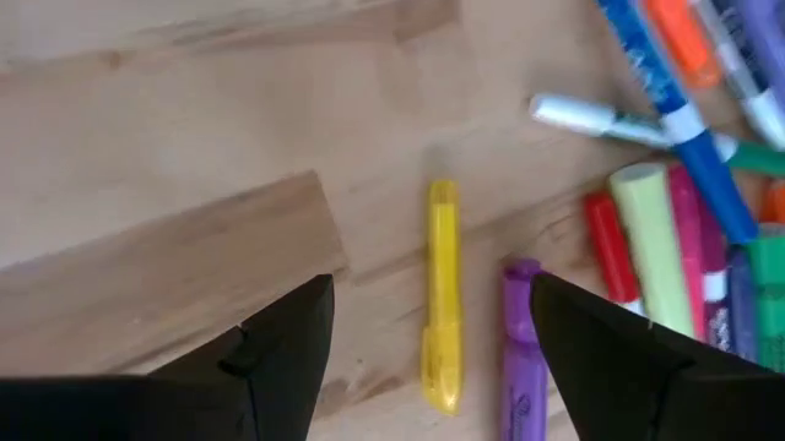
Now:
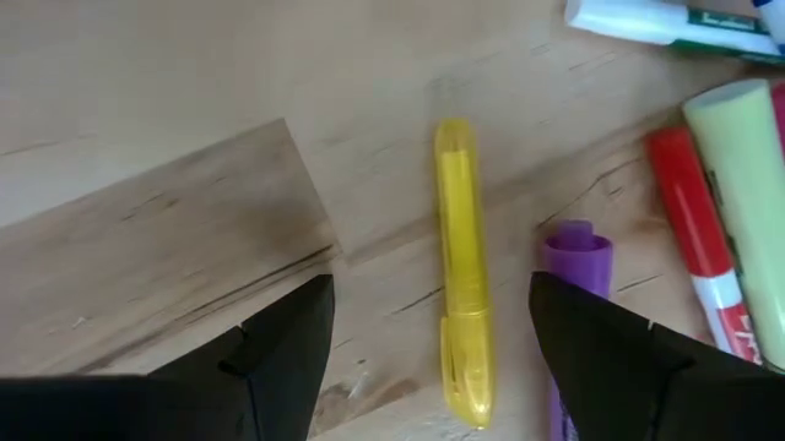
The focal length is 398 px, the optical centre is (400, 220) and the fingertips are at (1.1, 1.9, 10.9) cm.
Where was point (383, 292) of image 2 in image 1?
[380, 307]
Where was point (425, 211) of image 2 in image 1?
[416, 246]
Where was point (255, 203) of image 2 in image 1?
[287, 235]
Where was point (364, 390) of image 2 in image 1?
[360, 384]
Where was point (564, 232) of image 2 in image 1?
[519, 266]
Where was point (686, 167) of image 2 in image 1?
[609, 222]
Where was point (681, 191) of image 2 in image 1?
[607, 239]
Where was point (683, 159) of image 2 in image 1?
[607, 217]
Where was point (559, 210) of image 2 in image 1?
[516, 249]
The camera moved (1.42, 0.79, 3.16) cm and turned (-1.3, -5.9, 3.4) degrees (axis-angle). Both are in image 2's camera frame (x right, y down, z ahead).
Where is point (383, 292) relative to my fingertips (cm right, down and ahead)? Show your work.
In image 1: (380, 307)
Lens distortion: small
With the camera's turn undone = (380, 307) rotated by (1.3, 5.9, -3.4) degrees = (426, 297)
Parallax in x = 426 - 383 = 43 px
Pixels from centre = 426 - 400 = 26 px
Depth = (focal length * move right - pixels from centre * move ahead) / parallax = (398 * 1.42 - 26 * 3.16) / 43 = (565.16 - 82.16) / 43 = 483 / 43 = 11.2 cm
Right of the camera = (x - centre x) * depth / focal length = (383 - 400) * 11.2 / 398 = -0.5 cm
Down from the camera = (y - centre y) * depth / focal length = (292 - 220) * 11.2 / 398 = 2.0 cm
Offset = (right, down, depth) - fingertips = (-0.5, 2.0, 11.2) - (1.1, 1.9, 10.9) = (-1.6, 0.1, 0.3) cm
If I closed now, would that point be between the fingertips? yes
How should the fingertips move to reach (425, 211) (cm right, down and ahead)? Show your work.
In image 1: (416, 246)
Lens distortion: small
With the camera's turn undone = (416, 246) rotated by (1.3, 5.9, -3.4) degrees = (459, 235)
Parallax in x = 459 - 425 = 34 px
Pixels from centre = 459 - 400 = 59 px
Depth = (focal length * move right - pixels from centre * move ahead) / parallax = (398 * 1.42 - 59 * 3.16) / 34 = (565.16 - 186.44) / 34 = 378.72 / 34 = 11.1 cm
Right of the camera = (x - centre x) * depth / focal length = (425 - 400) * 11.1 / 398 = 0.7 cm
Down from the camera = (y - centre y) * depth / focal length = (211 - 220) * 11.1 / 398 = -0.3 cm
Offset = (right, down, depth) - fingertips = (0.7, -0.3, 11.1) - (1.1, 1.9, 10.9) = (-0.4, -2.2, 0.2) cm
If I closed now, would that point be between the fingertips? no
